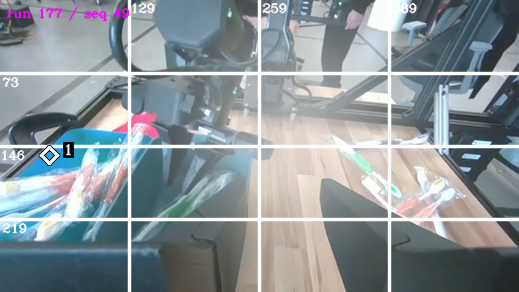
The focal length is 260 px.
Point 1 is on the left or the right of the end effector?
left
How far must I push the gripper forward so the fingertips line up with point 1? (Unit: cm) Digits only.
22.6
